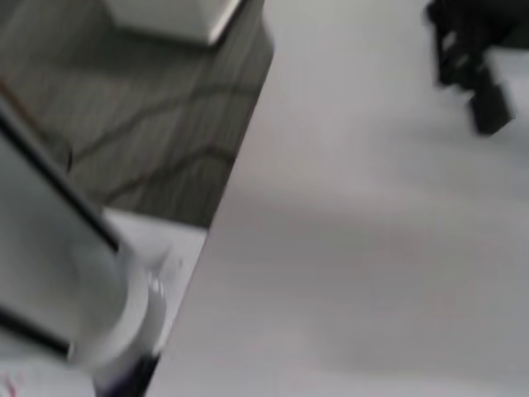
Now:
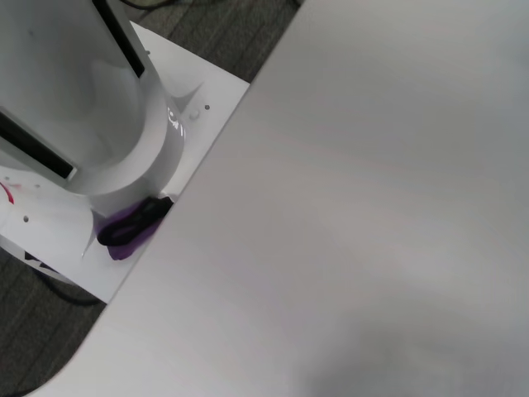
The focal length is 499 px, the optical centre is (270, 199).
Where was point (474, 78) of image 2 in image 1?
[360, 190]
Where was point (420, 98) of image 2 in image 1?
[327, 212]
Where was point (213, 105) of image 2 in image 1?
[185, 260]
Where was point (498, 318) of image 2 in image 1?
[424, 352]
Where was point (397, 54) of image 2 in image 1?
[305, 186]
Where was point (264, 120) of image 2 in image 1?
[223, 253]
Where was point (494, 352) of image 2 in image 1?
[429, 378]
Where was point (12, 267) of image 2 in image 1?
out of view
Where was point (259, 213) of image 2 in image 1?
[234, 322]
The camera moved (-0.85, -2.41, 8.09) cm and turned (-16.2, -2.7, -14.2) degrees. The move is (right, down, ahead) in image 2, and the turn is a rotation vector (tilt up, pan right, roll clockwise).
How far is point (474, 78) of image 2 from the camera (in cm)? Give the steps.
In image 1: (360, 190)
Lens distortion: small
Corrected for the turn = (360, 190) rotated by (16.2, 2.7, 14.2) degrees = (406, 72)
Shift in x = 406 - 474 = -68 px
Pixels from centre = 406 - 270 = 136 px
Depth = (focal length * move right - pixels from centre * move ahead) / shift = (499 * (-0.85) - 136 * 8.09) / (-68) = (-424.15 - 1100.24) / (-68) = -1524.39 / (-68) = 22.4 cm
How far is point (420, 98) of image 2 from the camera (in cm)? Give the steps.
In image 1: (327, 212)
Lens distortion: small
Corrected for the turn = (327, 212) rotated by (16.2, 2.7, 14.2) degrees = (366, 87)
Shift in x = 366 - 420 = -54 px
Pixels from centre = 366 - 270 = 96 px
Depth = (focal length * move right - pixels from centre * move ahead) / shift = (499 * (-0.85) - 96 * 8.09) / (-54) = (-424.15 - 776.64) / (-54) = -1200.79 / (-54) = 22.2 cm
